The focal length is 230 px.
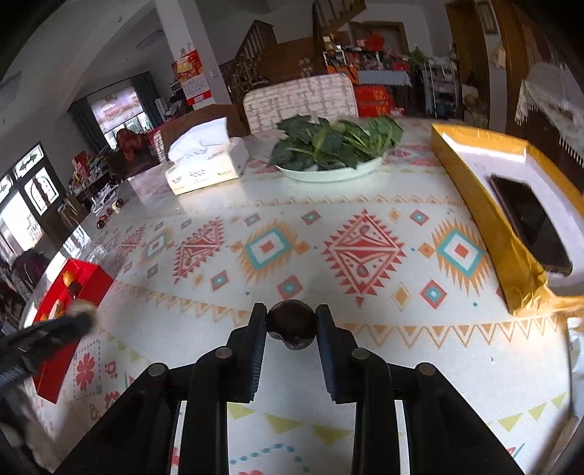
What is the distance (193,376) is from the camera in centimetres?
6.3

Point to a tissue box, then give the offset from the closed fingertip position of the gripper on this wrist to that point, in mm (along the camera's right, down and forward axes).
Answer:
[208,164], offset (-133, -180, 204)

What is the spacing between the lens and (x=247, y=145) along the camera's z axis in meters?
0.489

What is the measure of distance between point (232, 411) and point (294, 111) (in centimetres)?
84.1

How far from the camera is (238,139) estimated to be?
36.2 cm

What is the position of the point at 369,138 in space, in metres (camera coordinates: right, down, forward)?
(0.103, -0.145, 0.246)

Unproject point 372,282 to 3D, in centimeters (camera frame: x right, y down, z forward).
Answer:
(6.4, 2.3, 16.1)

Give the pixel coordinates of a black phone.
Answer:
(529,223)

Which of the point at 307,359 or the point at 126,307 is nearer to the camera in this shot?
the point at 307,359

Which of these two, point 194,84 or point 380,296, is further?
point 194,84

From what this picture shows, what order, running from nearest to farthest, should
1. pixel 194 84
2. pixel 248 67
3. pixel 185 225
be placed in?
pixel 185 225 → pixel 194 84 → pixel 248 67

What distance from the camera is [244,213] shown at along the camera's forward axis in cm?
27.3

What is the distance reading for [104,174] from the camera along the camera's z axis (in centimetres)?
252.1

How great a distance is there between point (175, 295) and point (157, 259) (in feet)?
0.278

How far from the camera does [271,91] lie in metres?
0.661

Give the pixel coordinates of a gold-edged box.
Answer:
[485,216]

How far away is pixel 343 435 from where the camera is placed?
93mm

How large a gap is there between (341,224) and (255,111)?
0.725 metres

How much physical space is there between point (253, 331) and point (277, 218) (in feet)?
0.562

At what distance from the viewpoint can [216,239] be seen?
25.1 centimetres
